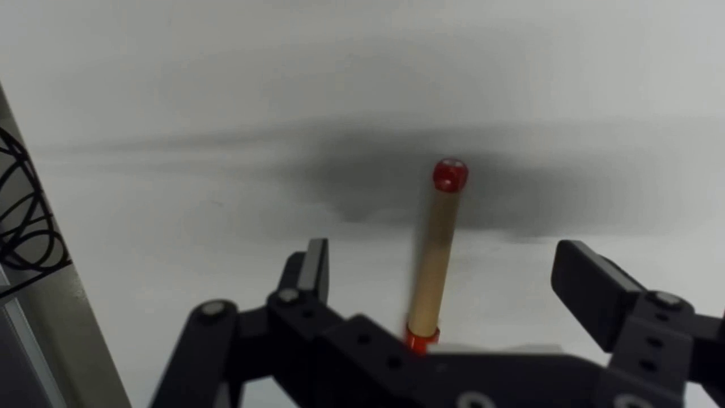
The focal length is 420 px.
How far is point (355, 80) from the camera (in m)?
0.172
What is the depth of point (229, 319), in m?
0.102
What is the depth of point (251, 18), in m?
0.168
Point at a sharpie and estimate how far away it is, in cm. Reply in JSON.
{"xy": [435, 261], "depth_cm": 19.5}
